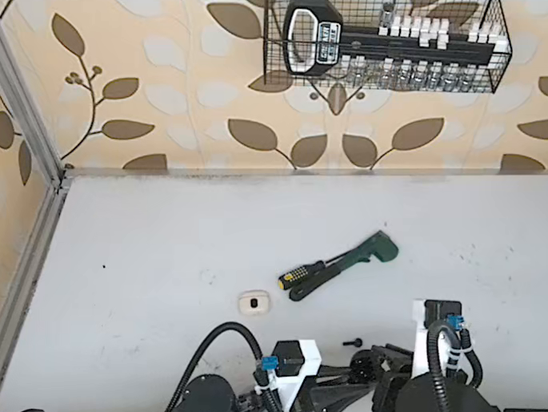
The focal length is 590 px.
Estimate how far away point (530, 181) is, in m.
1.228
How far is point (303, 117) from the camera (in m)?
1.158
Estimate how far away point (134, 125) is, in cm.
118.3
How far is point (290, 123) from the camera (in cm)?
116.5
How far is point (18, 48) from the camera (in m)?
1.044
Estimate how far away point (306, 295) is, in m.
1.040
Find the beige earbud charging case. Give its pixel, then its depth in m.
(250, 303), 1.003 m
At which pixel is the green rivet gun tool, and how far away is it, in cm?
(301, 280), 103.8 cm
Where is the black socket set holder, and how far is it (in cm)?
(317, 39), 84.9 cm
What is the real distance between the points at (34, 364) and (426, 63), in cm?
78.8
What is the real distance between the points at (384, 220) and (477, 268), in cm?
19.6
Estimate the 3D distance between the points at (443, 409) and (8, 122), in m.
0.991
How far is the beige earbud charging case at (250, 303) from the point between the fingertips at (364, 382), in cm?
32.8
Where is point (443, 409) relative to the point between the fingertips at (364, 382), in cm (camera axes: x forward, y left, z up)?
-26.0, -3.4, 4.5
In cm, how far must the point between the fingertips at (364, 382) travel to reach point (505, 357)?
36.1
